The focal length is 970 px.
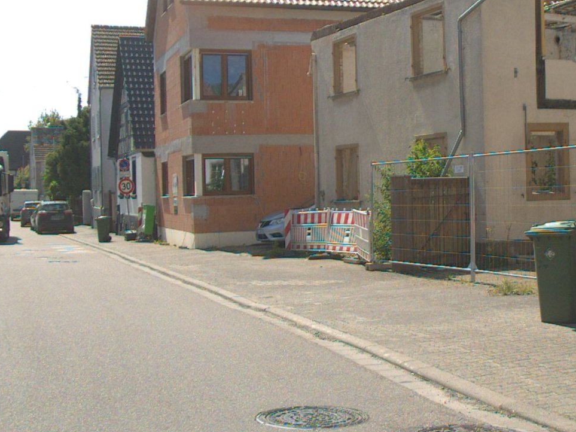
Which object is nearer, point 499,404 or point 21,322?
point 499,404

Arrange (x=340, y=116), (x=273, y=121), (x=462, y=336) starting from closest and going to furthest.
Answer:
1. (x=462, y=336)
2. (x=340, y=116)
3. (x=273, y=121)

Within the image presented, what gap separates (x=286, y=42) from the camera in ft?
97.4

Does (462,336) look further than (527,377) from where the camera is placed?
Yes

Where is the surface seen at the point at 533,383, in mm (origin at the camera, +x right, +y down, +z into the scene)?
(1915, 1250, 7452)

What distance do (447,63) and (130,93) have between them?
70.5ft

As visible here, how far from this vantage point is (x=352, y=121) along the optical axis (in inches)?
930

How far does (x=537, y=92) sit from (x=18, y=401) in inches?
541

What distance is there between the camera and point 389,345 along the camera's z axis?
9.73 metres

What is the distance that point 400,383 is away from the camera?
7880 millimetres

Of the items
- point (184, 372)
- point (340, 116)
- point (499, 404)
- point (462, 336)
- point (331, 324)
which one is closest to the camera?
point (499, 404)

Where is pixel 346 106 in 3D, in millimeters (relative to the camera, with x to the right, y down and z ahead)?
(1453, -2592, 23869)

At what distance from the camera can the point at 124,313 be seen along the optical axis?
13328 mm

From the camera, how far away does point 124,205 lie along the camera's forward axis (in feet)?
138

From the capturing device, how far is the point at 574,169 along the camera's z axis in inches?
746

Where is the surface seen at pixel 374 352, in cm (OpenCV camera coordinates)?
(88, 131, 977)

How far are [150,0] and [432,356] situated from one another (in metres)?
28.4

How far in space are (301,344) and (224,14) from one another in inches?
806

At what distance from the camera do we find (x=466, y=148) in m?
18.8

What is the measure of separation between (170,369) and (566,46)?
1727 centimetres

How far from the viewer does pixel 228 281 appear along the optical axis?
18485 millimetres

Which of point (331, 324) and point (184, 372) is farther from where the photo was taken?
point (331, 324)

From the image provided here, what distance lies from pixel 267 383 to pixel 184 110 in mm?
23064
